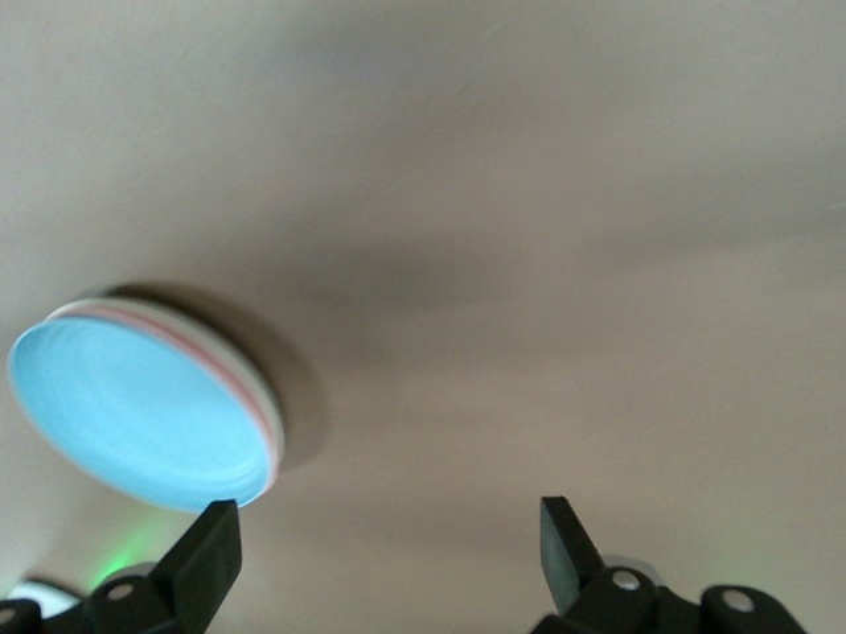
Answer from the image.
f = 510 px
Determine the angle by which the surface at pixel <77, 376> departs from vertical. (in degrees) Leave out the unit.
63
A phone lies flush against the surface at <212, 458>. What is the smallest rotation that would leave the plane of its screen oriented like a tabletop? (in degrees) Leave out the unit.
15
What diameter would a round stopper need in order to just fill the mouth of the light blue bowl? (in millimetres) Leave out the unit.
186
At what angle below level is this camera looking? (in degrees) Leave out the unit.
53
